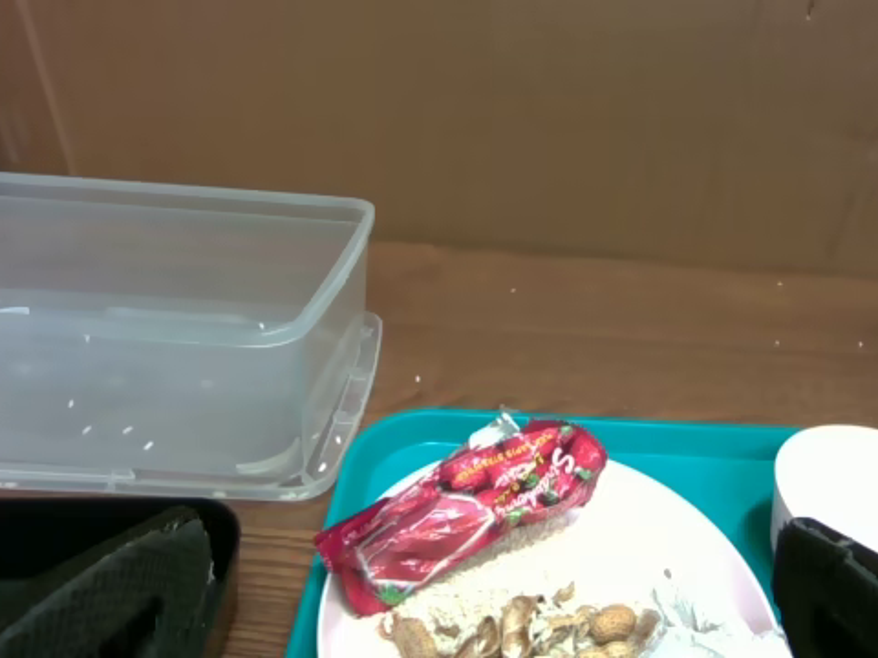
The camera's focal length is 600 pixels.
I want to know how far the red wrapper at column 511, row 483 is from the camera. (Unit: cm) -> 28.1
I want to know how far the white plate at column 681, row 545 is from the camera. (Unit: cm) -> 28.5
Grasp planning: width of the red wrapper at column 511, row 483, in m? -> 0.043
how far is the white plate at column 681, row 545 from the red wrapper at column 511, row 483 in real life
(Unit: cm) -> 8.8
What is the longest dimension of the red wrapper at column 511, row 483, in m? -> 0.133
